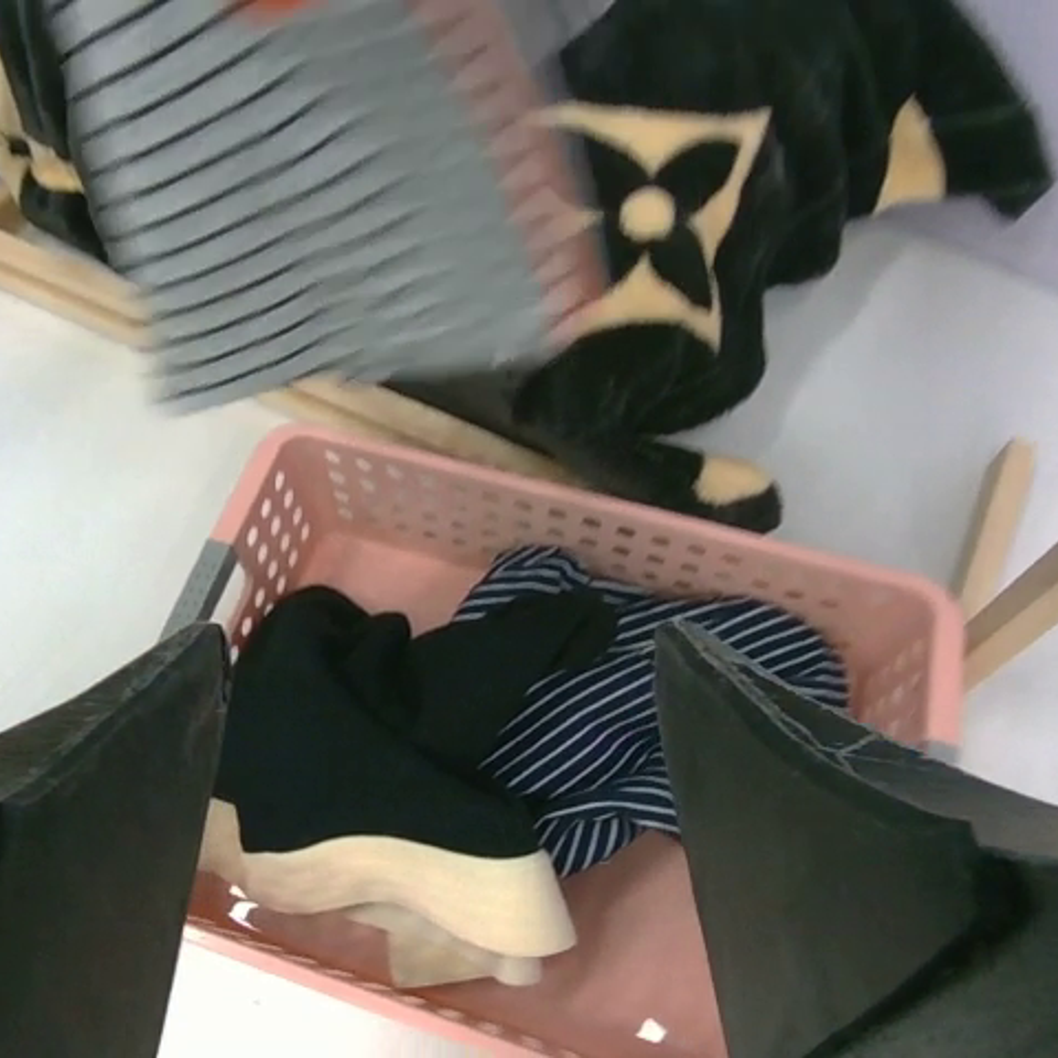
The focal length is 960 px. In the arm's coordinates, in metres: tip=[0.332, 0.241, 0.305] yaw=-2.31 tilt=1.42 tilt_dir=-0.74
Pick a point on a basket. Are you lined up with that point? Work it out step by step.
Basket: pixel (576, 516)
Going straight down, the gripper lands at: (461, 889)
Error right in the picture ≈ 0.050 m
Error up in the picture ≈ 0.150 m
Picture right, in the arm's axes = (cos(yaw), sin(yaw)) = (cos(-2.31), sin(-2.31)) = (-0.674, -0.739)
Picture up, in the arm's axes = (-sin(yaw), cos(yaw)) = (0.739, -0.674)
Move = error right × picture right + error up × picture up = 0.050 × (-0.674, -0.739) + 0.150 × (0.739, -0.674) = (0.077, -0.138) m
New position = tip + move = (0.332, 0.241) + (0.077, -0.138) = (0.409, 0.103) m
Length of the move = √(0.077² + (-0.138)²) = 0.158 m
Lined up (within 0.02 m)? 0.158 ≥ 0.02, so no
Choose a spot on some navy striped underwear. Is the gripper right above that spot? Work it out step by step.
Navy striped underwear: pixel (629, 715)
Going straight down, the gripper lands at: (461, 889)
Error right in the picture ≈ 0.064 m
Error up in the picture ≈ 0.062 m
Picture right, in the arm's axes = (cos(yaw), sin(yaw)) = (cos(-2.31), sin(-2.31)) = (-0.674, -0.739)
Picture up, in the arm's axes = (-sin(yaw), cos(yaw)) = (0.739, -0.674)
Move = error right × picture right + error up × picture up = 0.064 × (-0.674, -0.739) + 0.062 × (0.739, -0.674) = (0.003, -0.089) m
New position = tip + move = (0.332, 0.241) + (0.003, -0.089) = (0.335, 0.152) m
Length of the move = √(0.003² + (-0.089)²) = 0.089 m
Lined up (within 0.02 m)? 0.089 ≥ 0.02, so no
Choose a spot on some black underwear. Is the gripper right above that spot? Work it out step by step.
Black underwear: pixel (344, 706)
Going straight down, the gripper lands at: (461, 889)
Error right in the picture ≈ -0.042 m
Error up in the picture ≈ 0.061 m
Picture right, in the arm's axes = (cos(yaw), sin(yaw)) = (cos(-2.31), sin(-2.31)) = (-0.674, -0.739)
Picture up, in the arm's axes = (-sin(yaw), cos(yaw)) = (0.739, -0.674)
Move = error right × picture right + error up × picture up = -0.042 × (-0.674, -0.739) + 0.061 × (0.739, -0.674) = (0.073, -0.010) m
New position = tip + move = (0.332, 0.241) + (0.073, -0.010) = (0.405, 0.231) m
Length of the move = √(0.073² + (-0.010)²) = 0.074 m
Lined up (within 0.02 m)? 0.074 ≥ 0.02, so no
